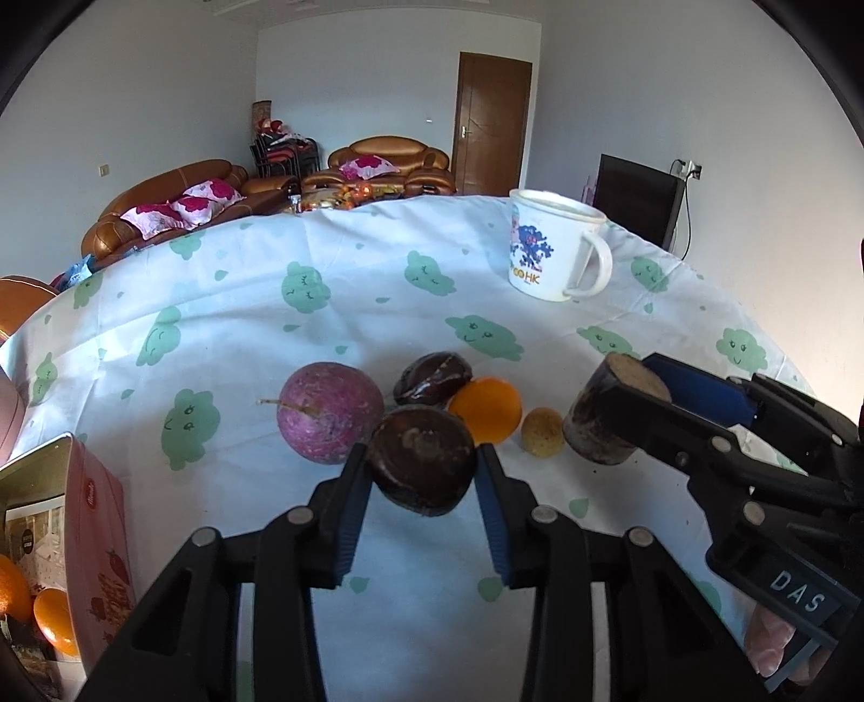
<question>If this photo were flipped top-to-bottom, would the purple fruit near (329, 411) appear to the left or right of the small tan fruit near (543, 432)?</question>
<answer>Left.</answer>
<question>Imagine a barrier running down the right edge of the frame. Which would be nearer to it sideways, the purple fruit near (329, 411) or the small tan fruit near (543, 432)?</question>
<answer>The small tan fruit.</answer>
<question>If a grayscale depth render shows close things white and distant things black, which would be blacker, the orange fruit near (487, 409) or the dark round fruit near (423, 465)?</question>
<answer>The orange fruit.</answer>
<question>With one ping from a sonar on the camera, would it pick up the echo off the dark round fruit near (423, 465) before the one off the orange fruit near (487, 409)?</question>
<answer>Yes.</answer>
